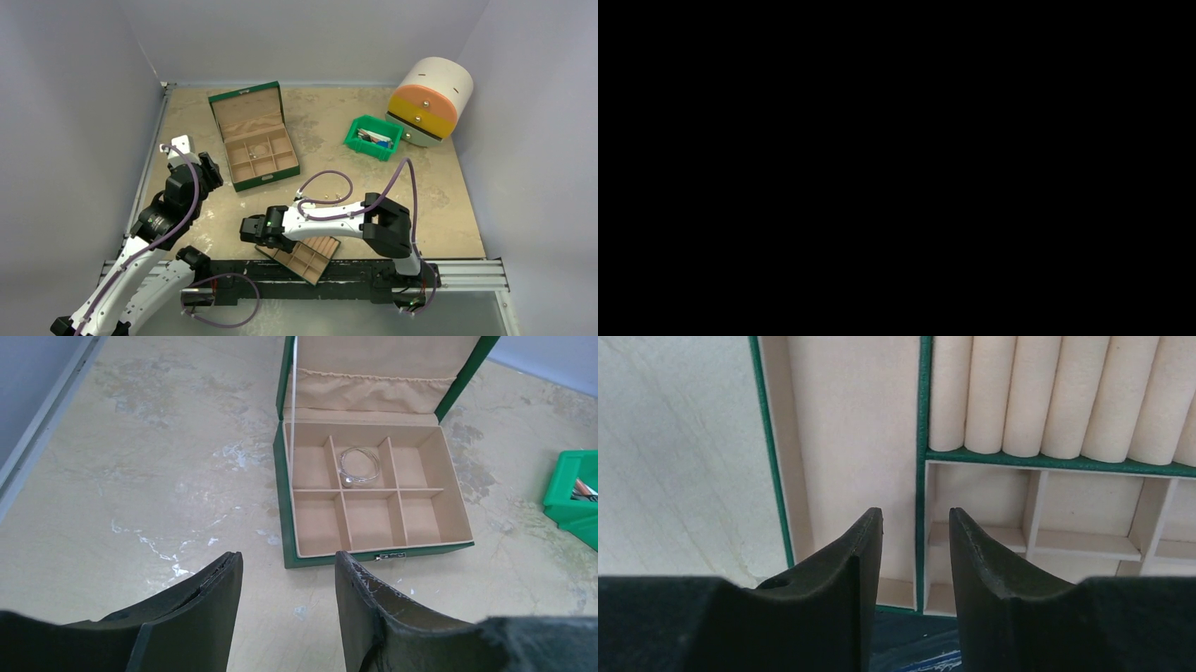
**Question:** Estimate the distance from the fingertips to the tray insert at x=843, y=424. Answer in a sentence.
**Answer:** From the end effector fingertips to the tray insert at x=843, y=424 it is 5.7 centimetres.

